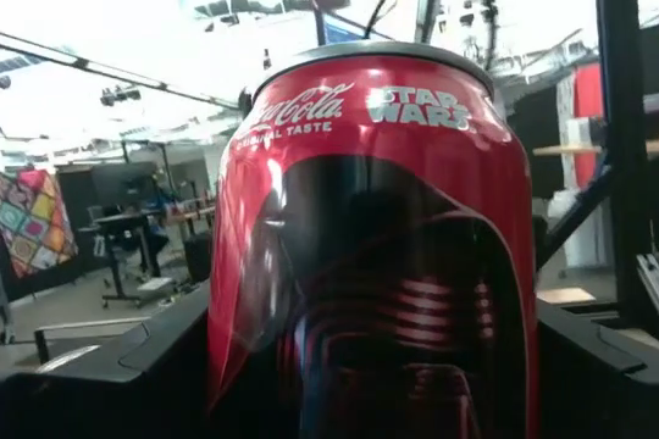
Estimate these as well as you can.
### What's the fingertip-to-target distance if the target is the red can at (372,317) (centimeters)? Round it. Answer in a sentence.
The distance from the fingertips to the red can is 5 centimetres.

